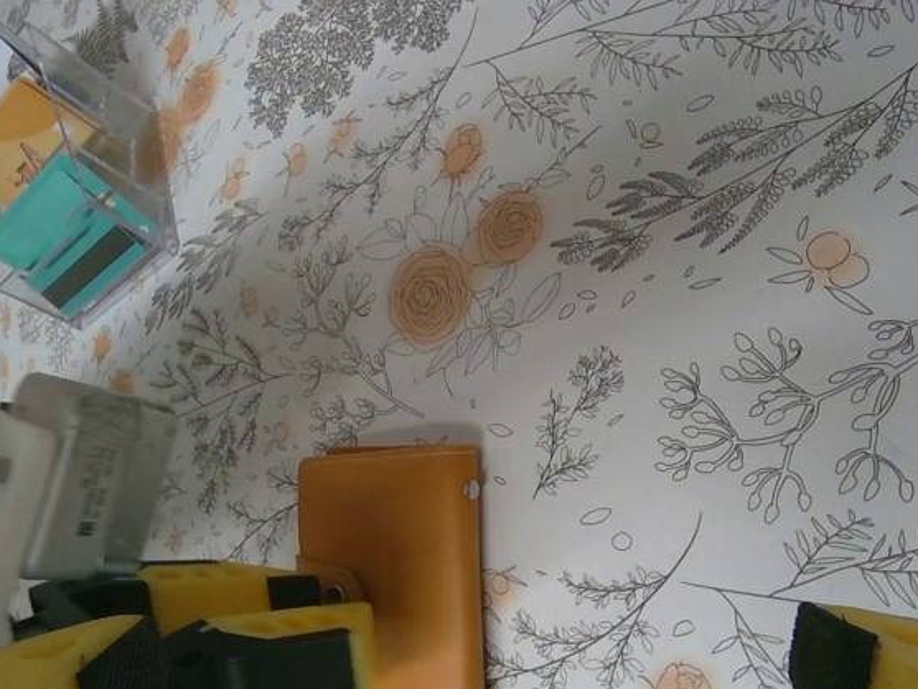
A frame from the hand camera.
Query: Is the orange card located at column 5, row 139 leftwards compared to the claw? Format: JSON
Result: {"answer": true}
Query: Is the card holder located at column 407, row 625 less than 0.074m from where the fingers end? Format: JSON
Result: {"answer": false}
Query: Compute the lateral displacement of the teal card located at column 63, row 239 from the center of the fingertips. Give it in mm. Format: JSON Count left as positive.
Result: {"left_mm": 219}
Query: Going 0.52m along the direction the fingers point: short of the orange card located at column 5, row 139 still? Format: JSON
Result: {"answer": false}
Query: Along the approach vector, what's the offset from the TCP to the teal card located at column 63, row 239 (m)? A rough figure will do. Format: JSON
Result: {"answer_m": 0.28}
